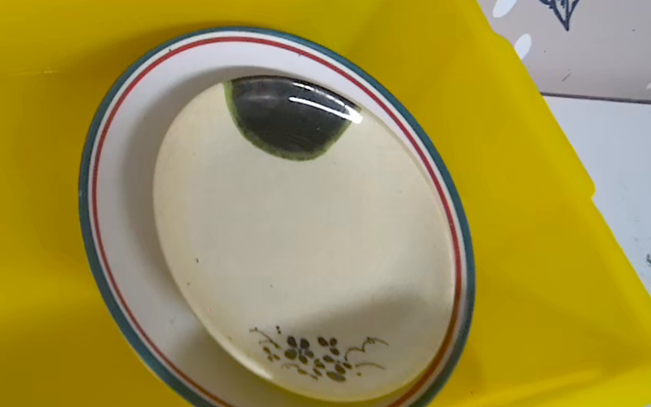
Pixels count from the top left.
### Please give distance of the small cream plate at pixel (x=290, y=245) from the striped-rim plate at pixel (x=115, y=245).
I'd say 9.0 cm.

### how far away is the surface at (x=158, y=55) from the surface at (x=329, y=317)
Roughly 14.5 cm in a straight line.

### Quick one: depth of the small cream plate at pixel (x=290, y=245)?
27.9 cm, roughly.

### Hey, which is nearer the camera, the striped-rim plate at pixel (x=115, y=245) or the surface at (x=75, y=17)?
Pretty sure it's the striped-rim plate at pixel (x=115, y=245).

